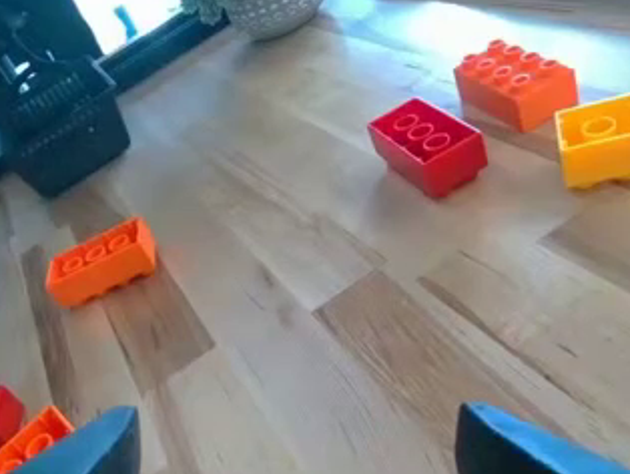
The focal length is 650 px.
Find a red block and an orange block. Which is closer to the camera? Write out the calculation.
Red block: pixel (428, 143), depth ≈ 32.3 cm
Orange block: pixel (113, 258), depth ≈ 37.8 cm
Compare the depths: 32.3 < 37.8
Closer: red block
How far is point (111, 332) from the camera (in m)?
0.360
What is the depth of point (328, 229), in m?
0.342
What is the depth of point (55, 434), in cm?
29.0
